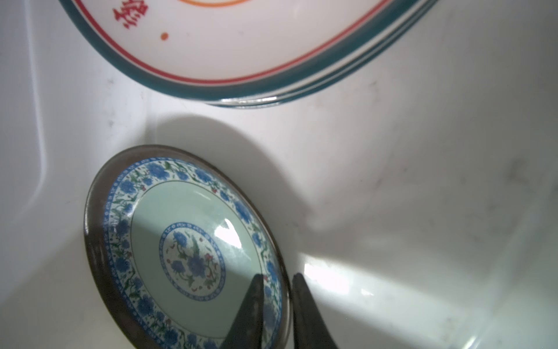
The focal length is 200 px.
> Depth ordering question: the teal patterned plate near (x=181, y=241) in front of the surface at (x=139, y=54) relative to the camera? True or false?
False.
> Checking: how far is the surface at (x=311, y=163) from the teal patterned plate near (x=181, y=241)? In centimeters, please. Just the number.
9.9
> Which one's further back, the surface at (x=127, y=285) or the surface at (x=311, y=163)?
surface at (x=127, y=285)
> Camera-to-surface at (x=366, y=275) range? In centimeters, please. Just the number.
10.0
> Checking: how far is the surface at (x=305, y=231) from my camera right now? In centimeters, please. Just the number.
10.5
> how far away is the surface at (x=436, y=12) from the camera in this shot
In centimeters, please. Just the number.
7.1
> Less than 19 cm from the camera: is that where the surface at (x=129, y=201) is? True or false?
True.
